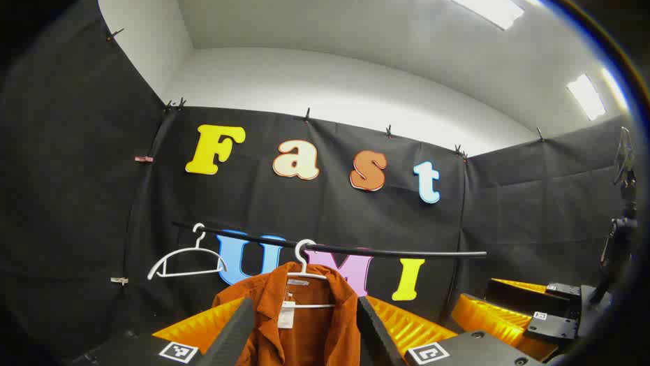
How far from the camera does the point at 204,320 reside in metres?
0.091

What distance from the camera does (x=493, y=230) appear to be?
83.1 cm

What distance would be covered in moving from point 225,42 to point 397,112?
6.800 ft

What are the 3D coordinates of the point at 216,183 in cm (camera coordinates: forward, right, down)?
(104.0, -55.1, -0.5)

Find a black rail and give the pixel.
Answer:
(390,253)

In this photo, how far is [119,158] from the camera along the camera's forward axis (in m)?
0.732

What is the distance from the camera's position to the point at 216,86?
1775mm

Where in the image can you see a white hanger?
(307, 270)

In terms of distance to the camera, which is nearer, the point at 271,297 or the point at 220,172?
the point at 271,297

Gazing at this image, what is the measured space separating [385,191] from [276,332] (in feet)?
3.056

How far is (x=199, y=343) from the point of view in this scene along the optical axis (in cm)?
6.8

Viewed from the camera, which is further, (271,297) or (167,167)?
(167,167)

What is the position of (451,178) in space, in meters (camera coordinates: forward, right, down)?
(1.086, 0.693, -0.040)

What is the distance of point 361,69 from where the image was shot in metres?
2.016

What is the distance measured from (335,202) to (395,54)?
1950 millimetres

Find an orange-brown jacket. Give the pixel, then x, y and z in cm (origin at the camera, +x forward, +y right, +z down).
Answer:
(297, 344), at (48.7, -7.1, 53.4)

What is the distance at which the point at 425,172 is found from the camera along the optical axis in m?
1.173

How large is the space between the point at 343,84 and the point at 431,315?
2.201 m

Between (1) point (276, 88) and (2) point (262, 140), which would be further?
(1) point (276, 88)

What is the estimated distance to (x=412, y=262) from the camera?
104.4 cm
